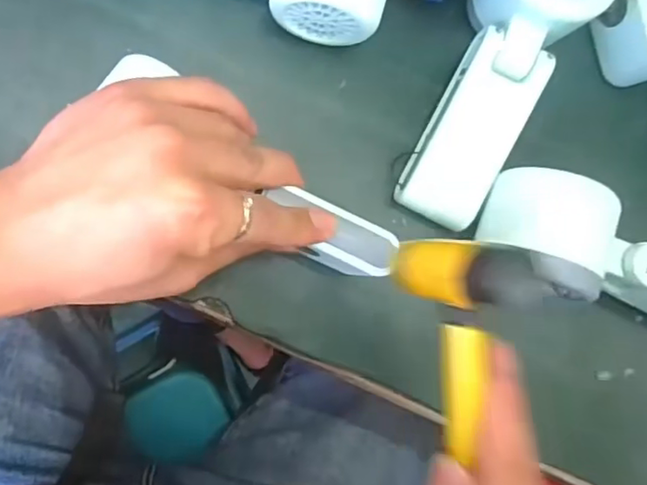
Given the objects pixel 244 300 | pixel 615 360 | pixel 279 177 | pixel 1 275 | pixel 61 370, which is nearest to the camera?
pixel 1 275

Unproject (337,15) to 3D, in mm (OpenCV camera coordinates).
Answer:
(6, -116, 302)

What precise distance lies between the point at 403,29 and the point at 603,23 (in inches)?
4.36

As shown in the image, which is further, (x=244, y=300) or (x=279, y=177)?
(x=244, y=300)

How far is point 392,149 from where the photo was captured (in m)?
0.346

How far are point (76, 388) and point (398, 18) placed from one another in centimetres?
38.2

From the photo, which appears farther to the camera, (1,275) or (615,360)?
(615,360)

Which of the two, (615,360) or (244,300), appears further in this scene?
(615,360)

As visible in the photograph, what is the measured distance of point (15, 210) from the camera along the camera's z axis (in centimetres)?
21.6

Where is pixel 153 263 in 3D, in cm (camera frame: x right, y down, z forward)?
(-6.7, 0.8, 22.9)

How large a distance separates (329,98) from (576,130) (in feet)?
0.494

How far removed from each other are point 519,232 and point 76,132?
0.218 m

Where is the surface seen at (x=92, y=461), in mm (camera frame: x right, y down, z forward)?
(-180, 169, 453)

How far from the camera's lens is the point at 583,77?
38.5cm

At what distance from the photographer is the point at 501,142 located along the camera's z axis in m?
0.332

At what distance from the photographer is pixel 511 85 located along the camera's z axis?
33.3 cm

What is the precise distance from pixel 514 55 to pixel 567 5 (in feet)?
0.107

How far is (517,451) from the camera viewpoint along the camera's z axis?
23.9cm

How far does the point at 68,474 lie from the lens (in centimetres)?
43.2

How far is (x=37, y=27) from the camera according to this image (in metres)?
0.304

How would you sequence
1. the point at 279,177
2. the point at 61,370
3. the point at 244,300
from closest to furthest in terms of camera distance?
the point at 279,177, the point at 244,300, the point at 61,370

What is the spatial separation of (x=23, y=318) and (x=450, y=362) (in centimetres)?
38.2

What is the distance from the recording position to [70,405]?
477 mm
